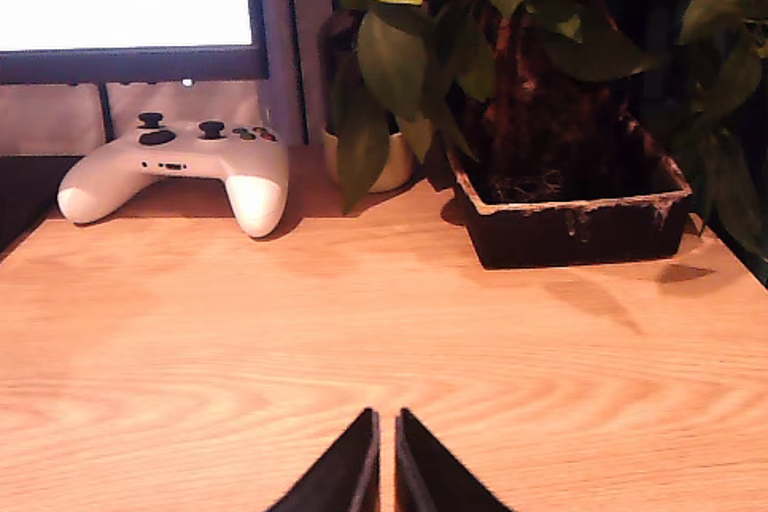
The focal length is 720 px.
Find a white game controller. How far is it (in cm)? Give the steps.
Position in the image: (248, 159)
Edges: (76, 165), (287, 182)
Apparent span = √((287 - 76)² + (182 - 165)²) = 212 px
True span ≈ 15.0 cm
Depth = focal length · true span / apparent span = 720 · 15.0 / 212 = 50.9 cm
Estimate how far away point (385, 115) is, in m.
0.49
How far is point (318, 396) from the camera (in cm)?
33.7
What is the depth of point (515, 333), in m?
0.37
